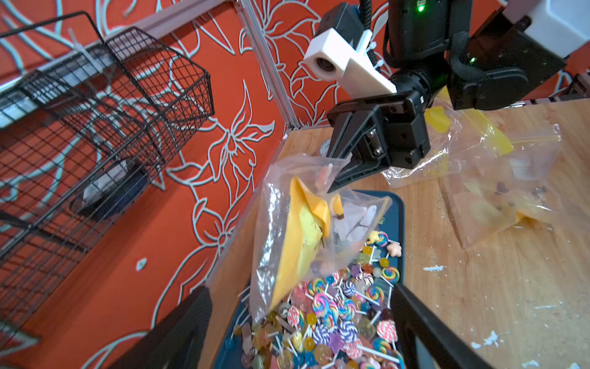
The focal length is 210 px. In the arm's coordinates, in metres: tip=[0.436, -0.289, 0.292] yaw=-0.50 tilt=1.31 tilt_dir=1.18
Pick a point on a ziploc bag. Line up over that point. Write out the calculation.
Ziploc bag: at (314, 226)
Spot straight below the gripper: below the image
Error right in the image ≈ -0.006 m
Error up in the image ≈ 0.070 m
Image right, in the arm's axes = (cos(yaw), sin(yaw)) = (cos(-0.50), sin(-0.50)) = (0.878, -0.479)
Image up, in the arm's axes = (-sin(yaw), cos(yaw)) = (0.479, 0.878)
Move = error right × image right + error up × image up = -0.006 × (0.878, -0.479) + 0.070 × (0.479, 0.878) = (0.028, 0.064) m
New position = tip + move = (0.436, -0.289) + (0.028, 0.064) = (0.464, -0.225) m
Distance to move = √(0.028² + 0.064²) = 0.070 m
Lined up before the move (within 0.02 m)? 0.070 ≥ 0.02, so no
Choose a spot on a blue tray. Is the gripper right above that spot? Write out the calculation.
Blue tray: at (394, 224)
Spot straight below the gripper: below the image
Error right in the image ≈ 0.080 m
Error up in the image ≈ 0.189 m
Image right, in the arm's axes = (cos(yaw), sin(yaw)) = (cos(-0.50), sin(-0.50)) = (0.878, -0.479)
Image up, in the arm's axes = (-sin(yaw), cos(yaw)) = (0.479, 0.878)
Move = error right × image right + error up × image up = 0.080 × (0.878, -0.479) + 0.189 × (0.479, 0.878) = (0.161, 0.128) m
New position = tip + move = (0.436, -0.289) + (0.161, 0.128) = (0.597, -0.161) m
Distance to move = √(0.161² + 0.128²) = 0.206 m
Lined up (within 0.02 m)? 0.206 ≥ 0.02, so no
